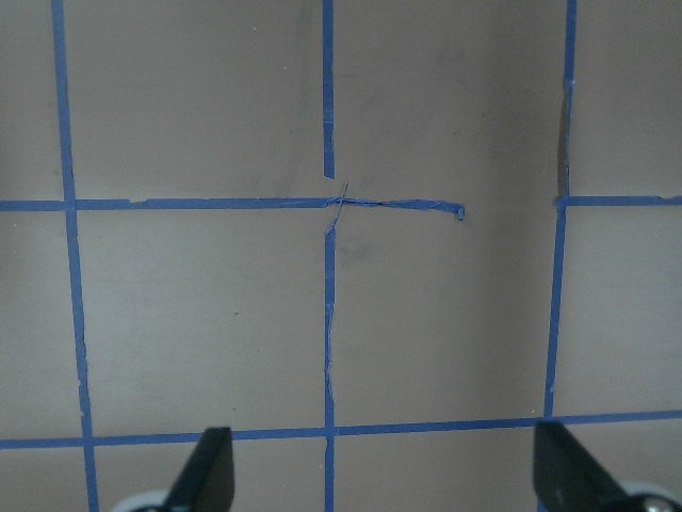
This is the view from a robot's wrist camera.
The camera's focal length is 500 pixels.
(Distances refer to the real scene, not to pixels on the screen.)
Question: how far the spot at pixel (x=264, y=191) from the spot at pixel (x=647, y=165)
Answer: 39.2 cm

Question: Looking at this photo, what's the depth of the spot at pixel (x=457, y=110)?
Answer: 48.4 cm

Question: Report the point-to-point distance between the spot at pixel (x=337, y=459) and the spot at pixel (x=21, y=493).
Answer: 32.0 cm

Question: please estimate depth for the spot at pixel (x=337, y=459)
Answer: 52.0 cm

Question: 20 cm: is the spot at pixel (x=21, y=493) farther than that from the camera? Reply YES or NO.
Answer: YES

Question: From where this photo was taken, how far away is the spot at pixel (x=570, y=332)?
Answer: 52.5 cm

Question: Give me the depth of the spot at pixel (x=647, y=165).
Answer: 50.8 cm

